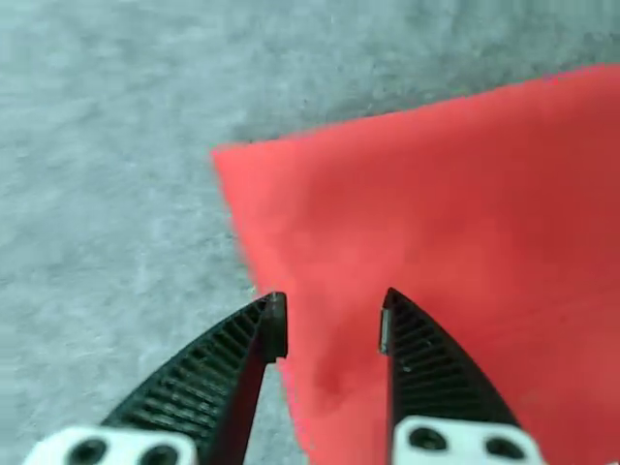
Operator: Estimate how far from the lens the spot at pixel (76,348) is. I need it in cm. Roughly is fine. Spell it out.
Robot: eighteen centimetres
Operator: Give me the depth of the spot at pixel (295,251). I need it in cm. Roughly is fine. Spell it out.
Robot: fifteen centimetres
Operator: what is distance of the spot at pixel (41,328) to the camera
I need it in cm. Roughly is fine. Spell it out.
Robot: eighteen centimetres
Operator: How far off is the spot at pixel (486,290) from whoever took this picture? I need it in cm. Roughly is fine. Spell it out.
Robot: fifteen centimetres
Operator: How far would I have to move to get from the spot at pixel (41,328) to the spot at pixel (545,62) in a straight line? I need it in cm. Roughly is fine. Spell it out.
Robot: twenty-one centimetres
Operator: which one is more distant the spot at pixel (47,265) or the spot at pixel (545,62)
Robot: the spot at pixel (47,265)
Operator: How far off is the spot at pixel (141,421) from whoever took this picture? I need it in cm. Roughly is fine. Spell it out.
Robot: eight centimetres
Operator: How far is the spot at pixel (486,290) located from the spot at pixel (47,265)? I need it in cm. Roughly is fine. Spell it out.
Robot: sixteen centimetres
